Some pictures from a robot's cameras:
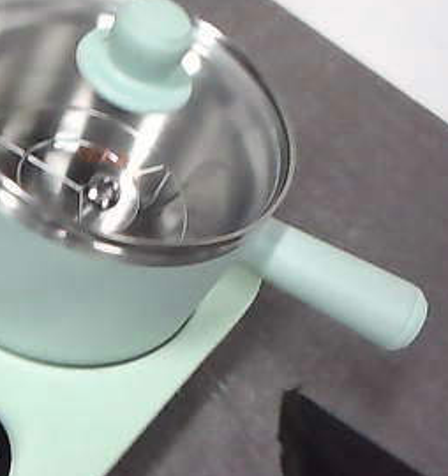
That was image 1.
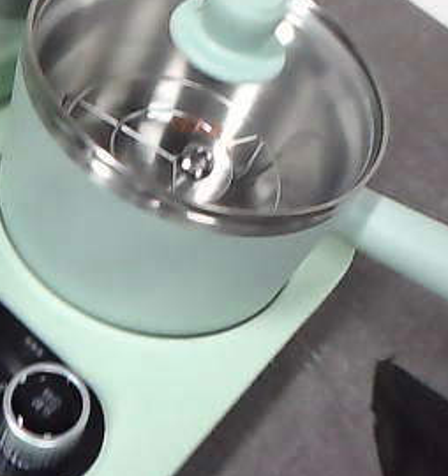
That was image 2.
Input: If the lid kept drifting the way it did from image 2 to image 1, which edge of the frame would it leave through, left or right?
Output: left
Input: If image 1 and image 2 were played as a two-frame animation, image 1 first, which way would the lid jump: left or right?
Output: right
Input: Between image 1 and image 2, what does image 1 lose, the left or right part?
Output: left
